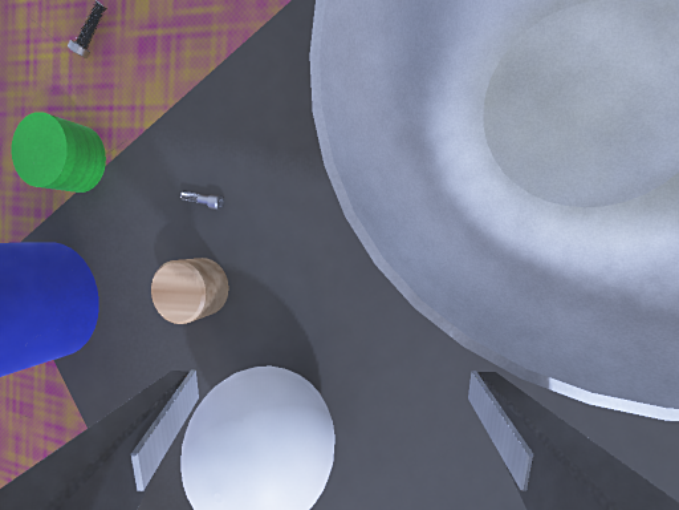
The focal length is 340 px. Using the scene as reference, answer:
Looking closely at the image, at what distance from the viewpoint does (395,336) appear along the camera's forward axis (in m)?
0.15

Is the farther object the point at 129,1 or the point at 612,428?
the point at 129,1

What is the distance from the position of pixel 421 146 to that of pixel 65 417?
0.835 feet

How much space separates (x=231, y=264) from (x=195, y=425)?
7.5 centimetres

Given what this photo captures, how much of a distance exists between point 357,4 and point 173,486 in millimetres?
244

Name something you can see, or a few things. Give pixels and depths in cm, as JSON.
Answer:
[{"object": "bowl", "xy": [517, 178], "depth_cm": 13.4}, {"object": "bolt", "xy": [203, 199], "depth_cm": 16.7}, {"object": "cylinder", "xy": [188, 290], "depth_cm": 15.4}, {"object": "ball", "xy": [259, 444], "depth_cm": 11.2}]

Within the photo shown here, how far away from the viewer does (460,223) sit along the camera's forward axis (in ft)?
0.42

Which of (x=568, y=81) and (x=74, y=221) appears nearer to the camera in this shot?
(x=568, y=81)

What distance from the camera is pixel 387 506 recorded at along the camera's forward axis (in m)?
0.16

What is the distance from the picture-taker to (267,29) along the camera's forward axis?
16.1cm

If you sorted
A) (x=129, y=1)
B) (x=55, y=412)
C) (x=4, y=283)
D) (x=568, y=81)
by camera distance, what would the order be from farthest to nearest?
1. (x=55, y=412)
2. (x=129, y=1)
3. (x=4, y=283)
4. (x=568, y=81)

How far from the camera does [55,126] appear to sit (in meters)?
0.17

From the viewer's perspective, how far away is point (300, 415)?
0.12 meters

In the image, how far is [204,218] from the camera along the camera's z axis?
0.17 metres

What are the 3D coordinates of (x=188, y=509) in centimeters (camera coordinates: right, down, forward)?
(-8.3, 14.0, 18.5)

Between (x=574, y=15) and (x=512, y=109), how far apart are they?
3.9cm

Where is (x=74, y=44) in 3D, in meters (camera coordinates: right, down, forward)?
(-0.141, -0.112, 0.179)

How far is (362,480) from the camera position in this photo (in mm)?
160
